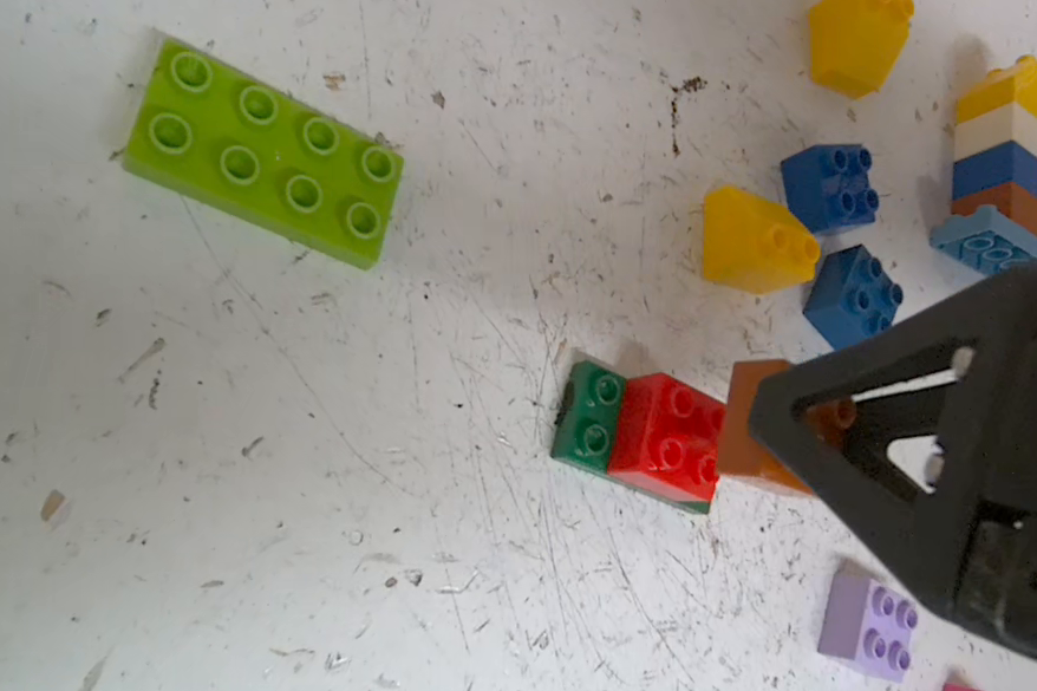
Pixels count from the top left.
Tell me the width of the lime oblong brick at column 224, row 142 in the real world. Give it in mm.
33 mm.
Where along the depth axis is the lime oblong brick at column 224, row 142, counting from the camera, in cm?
19.9 cm.
